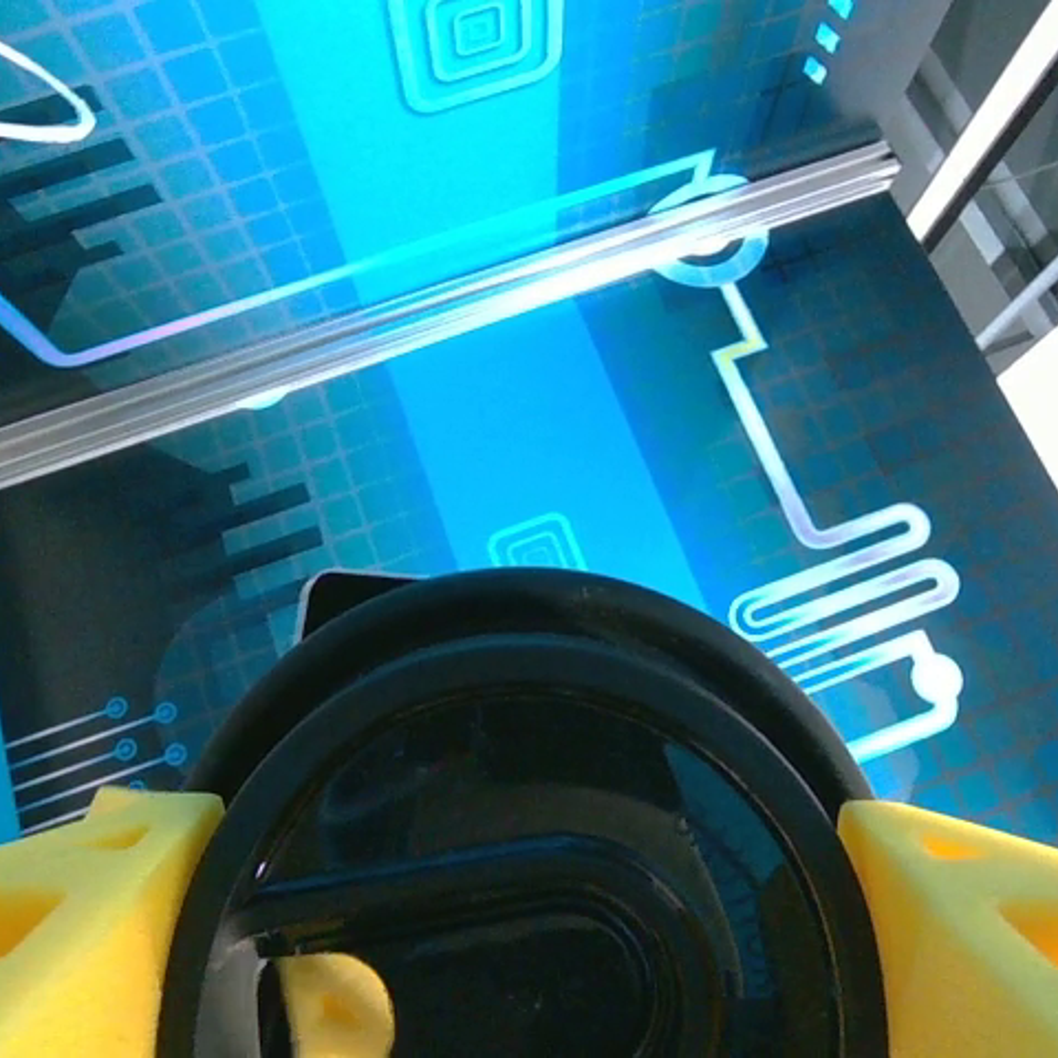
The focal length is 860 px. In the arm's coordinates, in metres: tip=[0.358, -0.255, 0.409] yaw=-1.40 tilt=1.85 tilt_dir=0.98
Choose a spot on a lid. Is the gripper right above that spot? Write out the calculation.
Lid: pixel (521, 750)
Spot straight below the gripper: (529, 843)
Error right in the image ≈ -0.009 m
Error up in the image ≈ -0.007 m (as if seen from straight overhead; perspective puts the point's pixel above the landing spot)
Image right, in the arm's axes = (cos(yaw), sin(yaw)) = (cos(-1.40), sin(-1.40)) = (0.170, -0.985)
Image up, in the arm's axes = (-sin(yaw), cos(yaw)) = (0.985, 0.170)
Move = error right × image right + error up × image up = -0.009 × (0.170, -0.985) + (-0.007) × (0.985, 0.170) = (-0.008, 0.008) m
Goal = tip + move = (0.358, -0.255) + (-0.008, 0.008) = (0.350, -0.247) m
Distance to move = √((-0.008)² + 0.008²) = 0.011 m
Lined up (within 0.02 m)? 0.011 < 0.02, so yes
